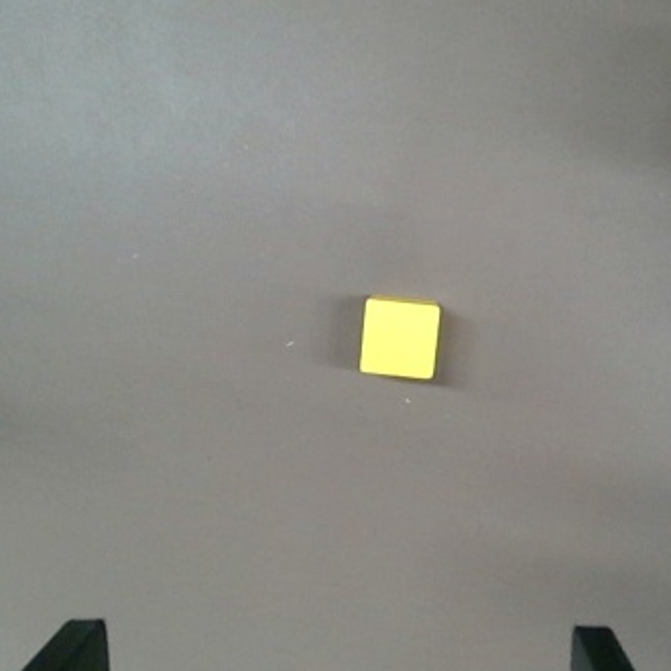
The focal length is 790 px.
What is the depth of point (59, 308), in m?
0.58
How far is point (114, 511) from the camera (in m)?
0.60
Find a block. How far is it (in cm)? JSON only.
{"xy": [401, 336], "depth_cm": 53.3}
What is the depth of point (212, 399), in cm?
58.8
